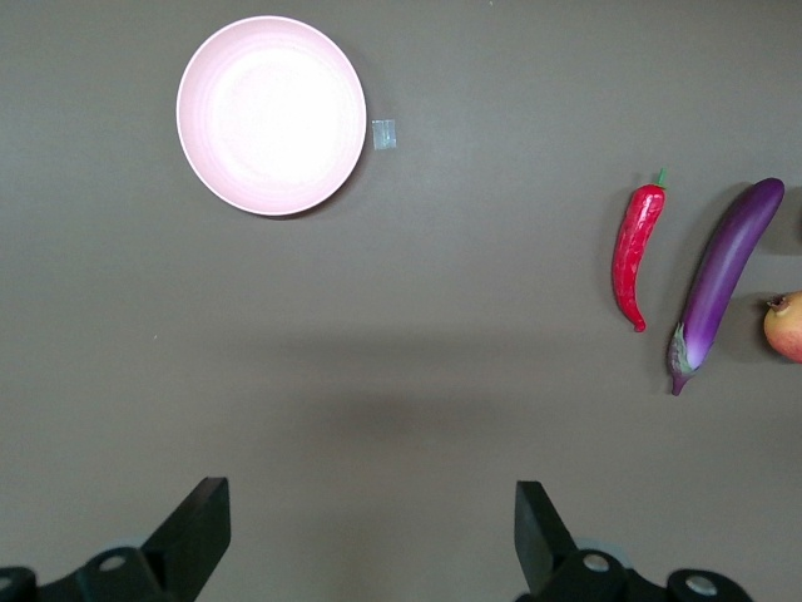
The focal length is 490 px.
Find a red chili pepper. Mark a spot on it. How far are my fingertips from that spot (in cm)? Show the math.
Where the fingertips would meet: pixel (374, 490), depth ~ 16.4 cm
Red chili pepper: pixel (647, 201), depth ~ 49.8 cm
Ahead = object depth - fingertip depth = 49.8 - 16.4 = 33.4 cm
Right of the fingertips ~ 26.0 cm
Down from the fingertips ~ -17.1 cm
Total distance = sqrt(ahead**2 + right**2 + down**2) = sqrt(33.4**2 + 26.0**2 + (-17.1)**2) = 45.7 cm
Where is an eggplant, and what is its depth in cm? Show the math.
Pixel: (747, 218)
Opposite edges: (671, 374), (765, 179)
Apparent size = sqrt((765 - 671)**2 + (374 - 179)**2) = 216 px
Physical size ~ 22.4 cm
Distance = focal length * physical size / apparent size = 490 * 22.4 / 216 = 50.8 cm
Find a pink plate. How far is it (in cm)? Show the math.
Pixel: (271, 118)
Opposite edges: (177, 116), (365, 116)
Apparent size = 365 - 177 = 188 px
Physical size ~ 19.2 cm
Distance = focal length * physical size / apparent size = 490 * 19.2 / 188 = 50.0 cm
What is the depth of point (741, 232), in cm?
49.5
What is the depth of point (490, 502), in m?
0.58
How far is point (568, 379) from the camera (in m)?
0.56
